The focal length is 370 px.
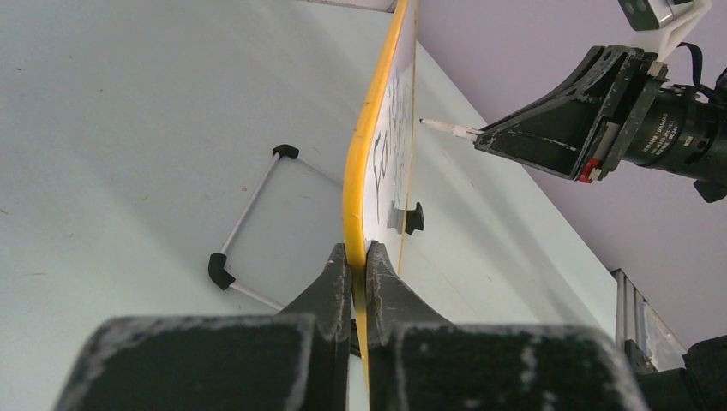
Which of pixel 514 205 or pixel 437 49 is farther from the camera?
pixel 437 49

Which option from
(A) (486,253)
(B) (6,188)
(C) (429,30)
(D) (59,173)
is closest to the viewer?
(B) (6,188)

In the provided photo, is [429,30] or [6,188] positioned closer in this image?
[6,188]

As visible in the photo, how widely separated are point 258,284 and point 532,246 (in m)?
0.467

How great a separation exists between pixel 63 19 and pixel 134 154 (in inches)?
5.46

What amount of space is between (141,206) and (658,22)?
0.382 metres

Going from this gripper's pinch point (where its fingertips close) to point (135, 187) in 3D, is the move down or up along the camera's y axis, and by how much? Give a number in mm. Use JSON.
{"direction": "up", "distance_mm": 32}

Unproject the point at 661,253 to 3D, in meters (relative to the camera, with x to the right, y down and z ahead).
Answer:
(0.568, 0.093, 0.703)

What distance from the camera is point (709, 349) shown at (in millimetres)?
459

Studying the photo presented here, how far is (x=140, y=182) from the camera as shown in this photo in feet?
0.852

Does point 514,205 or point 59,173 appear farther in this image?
point 514,205

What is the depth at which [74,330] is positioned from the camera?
19.4 cm

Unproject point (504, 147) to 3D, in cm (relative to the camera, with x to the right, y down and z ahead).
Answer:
(11.7, -4.9, 31.1)

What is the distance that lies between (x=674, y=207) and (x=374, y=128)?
0.771 metres

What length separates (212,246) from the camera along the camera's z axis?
26.6 cm

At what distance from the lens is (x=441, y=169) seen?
0.538 metres

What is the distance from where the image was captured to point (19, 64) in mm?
255

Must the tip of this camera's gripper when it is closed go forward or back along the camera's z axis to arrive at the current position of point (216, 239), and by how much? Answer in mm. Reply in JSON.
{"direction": "forward", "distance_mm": 122}

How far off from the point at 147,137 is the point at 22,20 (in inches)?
4.84

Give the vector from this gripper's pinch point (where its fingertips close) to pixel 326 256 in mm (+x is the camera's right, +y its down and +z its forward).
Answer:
(-33, 25, 173)

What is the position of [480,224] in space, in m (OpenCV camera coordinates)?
(0.161, 0.027, 0.519)

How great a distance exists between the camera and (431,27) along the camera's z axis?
2.586 feet

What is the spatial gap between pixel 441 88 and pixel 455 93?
0.157 feet

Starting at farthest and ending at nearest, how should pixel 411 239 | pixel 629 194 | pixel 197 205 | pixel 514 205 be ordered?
pixel 629 194
pixel 514 205
pixel 411 239
pixel 197 205

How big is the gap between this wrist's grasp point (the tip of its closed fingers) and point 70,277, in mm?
176

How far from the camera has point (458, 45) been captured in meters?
0.768

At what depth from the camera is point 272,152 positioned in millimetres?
352
